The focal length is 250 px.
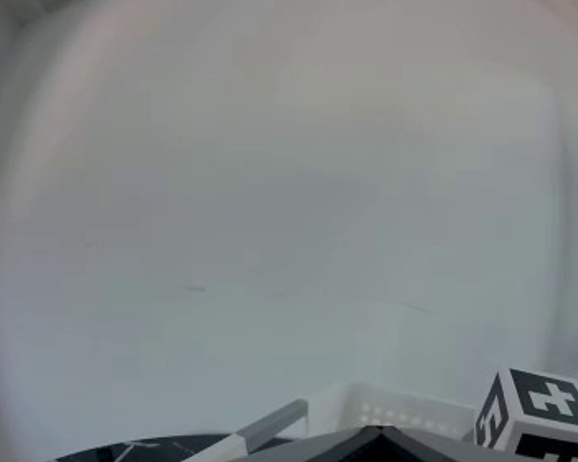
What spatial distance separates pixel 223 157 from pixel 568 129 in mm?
1015

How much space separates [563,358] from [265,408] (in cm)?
83.4

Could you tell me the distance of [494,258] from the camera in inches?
17.51

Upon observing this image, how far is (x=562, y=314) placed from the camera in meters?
0.387

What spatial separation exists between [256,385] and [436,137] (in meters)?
0.667

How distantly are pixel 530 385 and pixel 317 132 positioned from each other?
55.1 cm

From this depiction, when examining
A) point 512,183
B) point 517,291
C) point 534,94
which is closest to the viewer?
point 517,291

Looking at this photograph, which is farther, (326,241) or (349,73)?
(349,73)

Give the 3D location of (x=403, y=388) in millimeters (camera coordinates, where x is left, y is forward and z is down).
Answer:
(-224, 406, 323)

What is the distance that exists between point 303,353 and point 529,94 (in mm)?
976

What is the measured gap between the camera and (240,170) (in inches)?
21.11

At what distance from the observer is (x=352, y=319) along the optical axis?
45.2cm

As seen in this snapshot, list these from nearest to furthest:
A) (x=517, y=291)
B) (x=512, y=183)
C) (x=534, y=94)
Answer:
1. (x=517, y=291)
2. (x=512, y=183)
3. (x=534, y=94)

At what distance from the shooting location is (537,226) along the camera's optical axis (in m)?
0.449

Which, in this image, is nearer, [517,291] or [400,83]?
[517,291]

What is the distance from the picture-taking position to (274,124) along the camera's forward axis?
0.551 m

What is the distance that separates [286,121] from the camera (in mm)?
551

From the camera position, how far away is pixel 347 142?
0.529 meters

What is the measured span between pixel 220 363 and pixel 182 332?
9.8 cm

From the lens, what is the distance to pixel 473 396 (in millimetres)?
376

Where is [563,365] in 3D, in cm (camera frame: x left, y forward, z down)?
(-76.3, 34.9, 34.1)

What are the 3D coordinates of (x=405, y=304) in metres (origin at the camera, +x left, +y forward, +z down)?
(-0.229, 0.447, 0.142)
